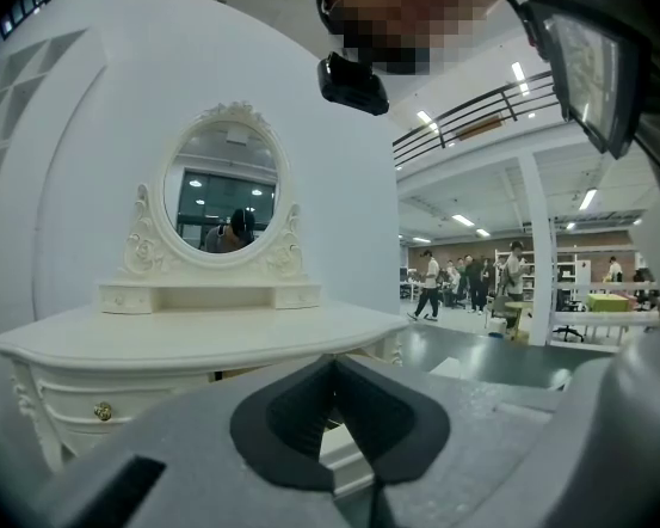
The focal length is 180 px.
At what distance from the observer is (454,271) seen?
4.922 meters

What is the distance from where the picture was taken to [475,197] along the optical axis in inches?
126.97

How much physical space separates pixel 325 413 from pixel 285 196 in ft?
2.483

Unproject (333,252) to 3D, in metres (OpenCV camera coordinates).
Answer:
(0.017, -0.055, 0.869)

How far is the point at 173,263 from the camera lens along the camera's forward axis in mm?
500

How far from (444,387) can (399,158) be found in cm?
429.4

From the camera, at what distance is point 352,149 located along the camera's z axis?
3.176 ft

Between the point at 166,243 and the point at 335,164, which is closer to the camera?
the point at 166,243

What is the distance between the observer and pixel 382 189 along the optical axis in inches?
43.10

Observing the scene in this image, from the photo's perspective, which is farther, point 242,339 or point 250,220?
point 250,220

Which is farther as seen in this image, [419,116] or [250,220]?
[419,116]

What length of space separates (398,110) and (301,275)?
5285 millimetres

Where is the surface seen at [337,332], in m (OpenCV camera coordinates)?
(0.015, 0.147, 0.371)

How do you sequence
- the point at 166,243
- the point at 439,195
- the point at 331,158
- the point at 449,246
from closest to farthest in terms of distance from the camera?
1. the point at 166,243
2. the point at 331,158
3. the point at 439,195
4. the point at 449,246

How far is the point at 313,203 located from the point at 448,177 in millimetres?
2885

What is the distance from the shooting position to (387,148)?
1.161 m

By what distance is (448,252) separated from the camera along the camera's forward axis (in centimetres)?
526.8

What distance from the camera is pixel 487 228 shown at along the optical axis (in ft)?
15.719

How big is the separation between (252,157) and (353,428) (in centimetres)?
89.3

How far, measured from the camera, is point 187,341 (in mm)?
270

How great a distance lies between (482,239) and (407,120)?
4487mm

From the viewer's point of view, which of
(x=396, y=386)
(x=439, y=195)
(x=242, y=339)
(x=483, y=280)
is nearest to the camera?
(x=396, y=386)

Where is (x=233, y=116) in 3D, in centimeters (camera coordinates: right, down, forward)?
(-41.2, -62.8, 59.0)
